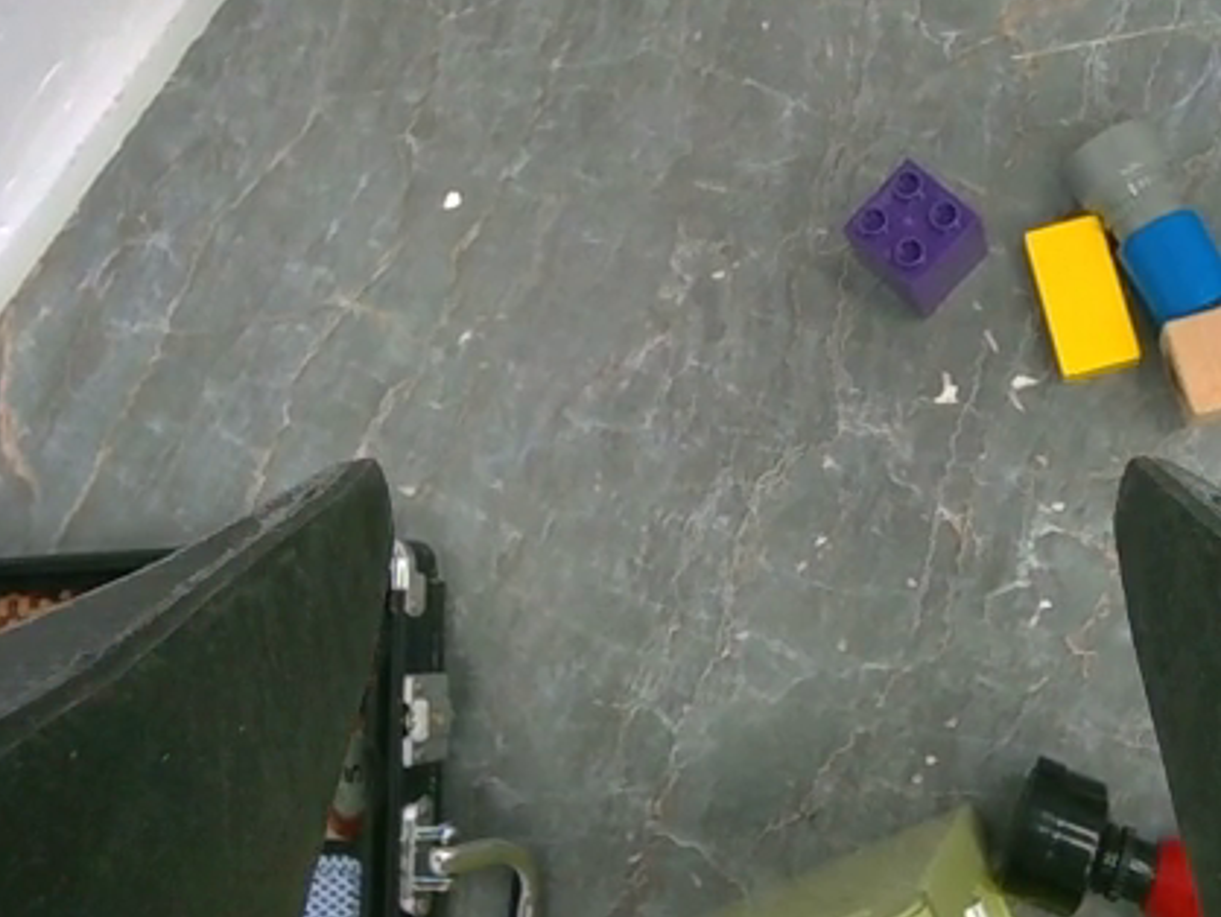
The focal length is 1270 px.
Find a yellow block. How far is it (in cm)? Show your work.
Location: (1070, 246)
Edges: (1060, 222), (1104, 373)
Size in the image = sqrt((1104 - 1060)^2 + (373 - 222)^2) = 157 px
Real size ≈ 5.2 cm
Depth = focal length * real size / size in the image = 1270 * 5.2 / 157 = 42.1 cm
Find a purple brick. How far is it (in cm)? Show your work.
Location: (915, 232)
Edges: (879, 278), (955, 197)
Size in the image = sqrt((955 - 879)^2 + (278 - 197)^2) = 111 px
Real size ≈ 3.5 cm
Depth = focal length * real size / size in the image = 1270 * 3.5 / 111 = 40.0 cm
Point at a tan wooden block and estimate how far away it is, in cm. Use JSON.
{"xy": [1216, 346], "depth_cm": 37.8}
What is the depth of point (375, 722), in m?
0.399
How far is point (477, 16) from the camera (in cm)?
50.1
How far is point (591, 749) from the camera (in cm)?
42.3
